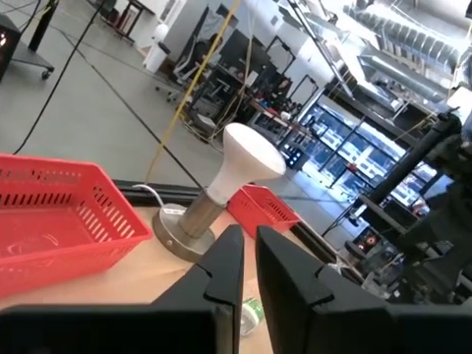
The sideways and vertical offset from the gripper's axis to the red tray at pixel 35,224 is 18.4 cm to the left and 8.6 cm down.
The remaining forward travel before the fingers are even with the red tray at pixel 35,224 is 17.0 cm.
